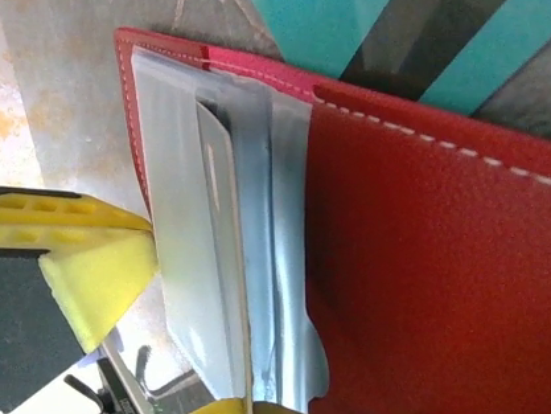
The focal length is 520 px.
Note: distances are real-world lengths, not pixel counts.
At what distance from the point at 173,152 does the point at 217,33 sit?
0.03 m

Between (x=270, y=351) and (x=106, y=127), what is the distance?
0.15 m

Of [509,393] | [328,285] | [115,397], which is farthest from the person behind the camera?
[115,397]

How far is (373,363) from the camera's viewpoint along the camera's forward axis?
0.292 ft

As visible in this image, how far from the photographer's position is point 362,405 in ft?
0.31

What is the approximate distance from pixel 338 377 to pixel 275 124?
0.165 ft

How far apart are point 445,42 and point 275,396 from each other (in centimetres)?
8.6

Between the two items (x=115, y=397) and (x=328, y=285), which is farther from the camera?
(x=115, y=397)

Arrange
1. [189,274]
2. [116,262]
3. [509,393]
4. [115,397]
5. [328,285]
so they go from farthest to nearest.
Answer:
[115,397]
[116,262]
[189,274]
[328,285]
[509,393]

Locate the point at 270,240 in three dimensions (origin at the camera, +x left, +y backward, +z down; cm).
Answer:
(0.1, -10.3, 0.7)

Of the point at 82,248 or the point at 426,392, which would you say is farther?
the point at 82,248

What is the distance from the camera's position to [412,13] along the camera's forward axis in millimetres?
66

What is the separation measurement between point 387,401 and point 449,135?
0.162ft

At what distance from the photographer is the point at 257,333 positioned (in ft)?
0.37

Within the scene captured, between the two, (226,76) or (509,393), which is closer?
(509,393)

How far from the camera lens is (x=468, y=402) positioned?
0.232ft

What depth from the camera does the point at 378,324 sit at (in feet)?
0.28

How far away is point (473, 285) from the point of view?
6.5 centimetres

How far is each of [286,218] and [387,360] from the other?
31 mm

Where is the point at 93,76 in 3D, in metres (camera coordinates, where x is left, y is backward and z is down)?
(0.078, -0.221, -0.056)

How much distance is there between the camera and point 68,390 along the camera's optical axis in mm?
449

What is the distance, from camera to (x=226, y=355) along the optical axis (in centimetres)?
12.8

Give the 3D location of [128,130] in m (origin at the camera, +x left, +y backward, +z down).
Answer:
(0.052, -0.182, -0.027)
